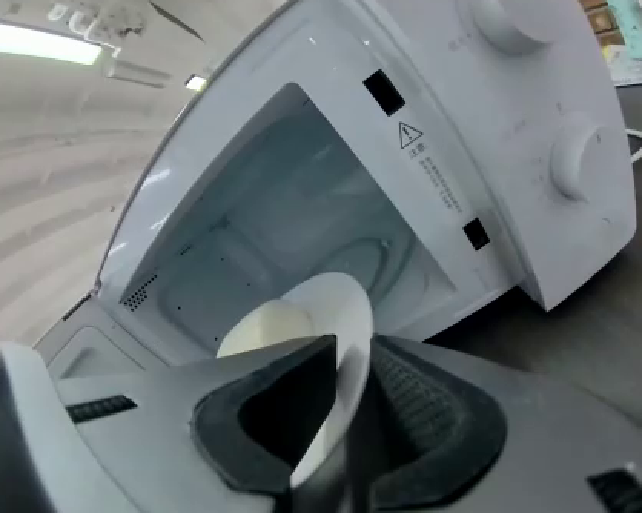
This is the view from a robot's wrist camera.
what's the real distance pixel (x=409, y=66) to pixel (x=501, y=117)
Close to 4.6 centimeters.
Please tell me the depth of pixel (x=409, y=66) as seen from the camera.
It's about 7.5 centimeters away.
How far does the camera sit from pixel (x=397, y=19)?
I'd estimate 5.5 centimeters.
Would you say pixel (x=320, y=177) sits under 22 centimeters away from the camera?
No.
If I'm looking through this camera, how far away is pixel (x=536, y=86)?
Roughly 5.4 centimeters from the viewpoint.
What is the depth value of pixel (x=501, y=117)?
The depth is 6.6 centimeters.
